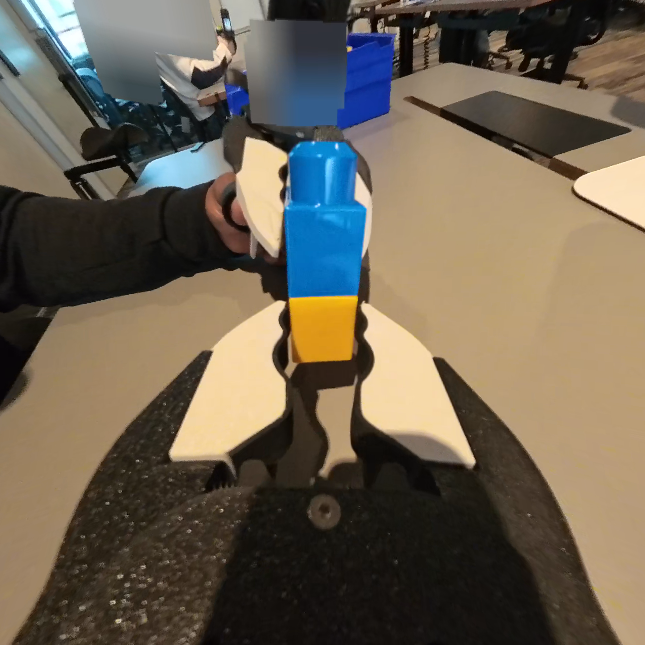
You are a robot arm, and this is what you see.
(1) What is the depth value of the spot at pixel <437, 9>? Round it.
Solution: 83in.
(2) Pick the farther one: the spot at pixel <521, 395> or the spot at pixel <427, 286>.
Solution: The spot at pixel <427, 286>.
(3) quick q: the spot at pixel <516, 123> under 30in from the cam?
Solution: Yes.
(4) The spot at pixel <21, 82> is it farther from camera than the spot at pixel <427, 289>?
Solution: Yes.
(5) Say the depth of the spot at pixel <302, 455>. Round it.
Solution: 6in.
